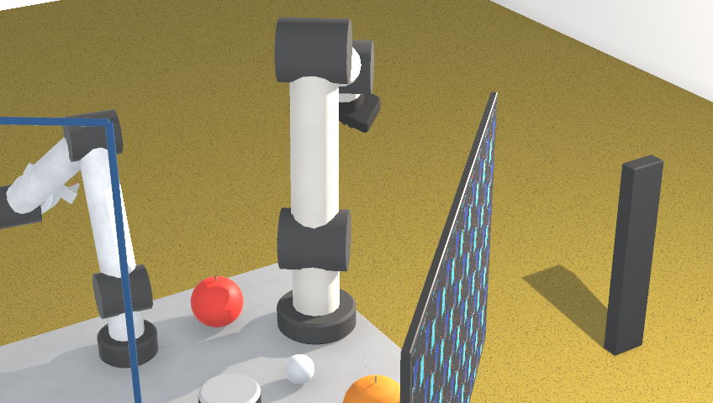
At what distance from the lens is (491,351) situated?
3.403 meters

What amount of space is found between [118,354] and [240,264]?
2136 millimetres

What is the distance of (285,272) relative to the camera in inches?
76.27

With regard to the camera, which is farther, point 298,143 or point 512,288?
point 512,288

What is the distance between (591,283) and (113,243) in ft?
7.543

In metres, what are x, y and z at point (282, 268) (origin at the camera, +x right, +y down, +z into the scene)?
(-0.103, 0.093, 1.733)

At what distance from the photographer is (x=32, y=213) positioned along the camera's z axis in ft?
5.961

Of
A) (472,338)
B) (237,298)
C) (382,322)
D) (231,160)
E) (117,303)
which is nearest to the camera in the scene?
(472,338)

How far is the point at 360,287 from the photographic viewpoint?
3.707m

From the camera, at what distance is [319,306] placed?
5.754ft

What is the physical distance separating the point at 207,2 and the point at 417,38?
114.5cm

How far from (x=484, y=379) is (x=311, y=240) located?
169.1 centimetres

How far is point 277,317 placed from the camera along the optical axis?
178.2 centimetres

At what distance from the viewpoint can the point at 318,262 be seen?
5.612 ft

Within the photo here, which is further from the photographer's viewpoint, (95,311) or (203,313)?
(95,311)

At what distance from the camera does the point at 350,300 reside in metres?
1.797

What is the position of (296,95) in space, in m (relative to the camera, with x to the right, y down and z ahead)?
(-0.080, -0.141, 1.652)
